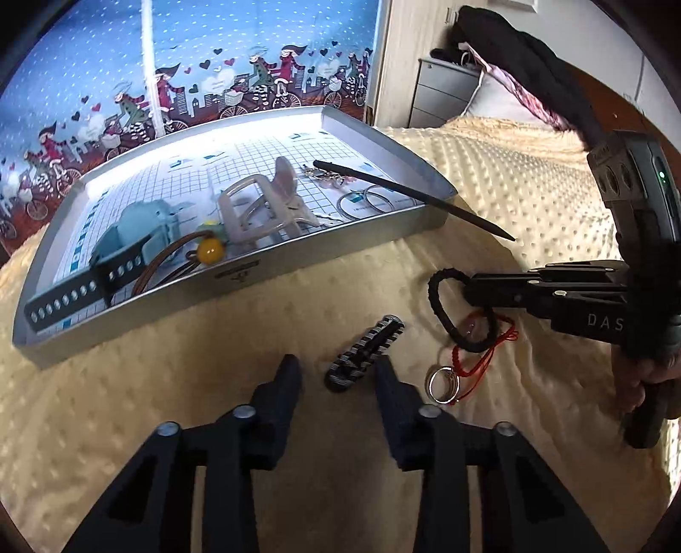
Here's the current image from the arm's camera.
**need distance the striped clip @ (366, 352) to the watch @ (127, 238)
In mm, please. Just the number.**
155

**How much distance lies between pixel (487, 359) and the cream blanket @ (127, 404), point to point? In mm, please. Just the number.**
203

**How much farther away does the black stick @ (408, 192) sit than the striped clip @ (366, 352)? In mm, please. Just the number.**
31

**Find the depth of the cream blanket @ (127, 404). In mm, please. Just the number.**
94

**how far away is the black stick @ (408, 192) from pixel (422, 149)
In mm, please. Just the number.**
183

